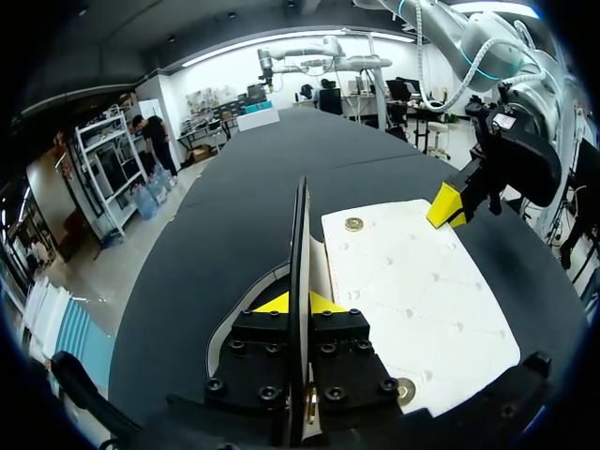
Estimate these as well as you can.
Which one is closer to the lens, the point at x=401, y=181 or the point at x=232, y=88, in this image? The point at x=401, y=181.
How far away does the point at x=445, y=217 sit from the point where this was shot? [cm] Estimated at 15.3cm.
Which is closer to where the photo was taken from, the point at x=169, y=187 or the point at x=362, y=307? The point at x=362, y=307 is nearer the lens.
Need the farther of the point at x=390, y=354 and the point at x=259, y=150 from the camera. The farther one is the point at x=259, y=150.
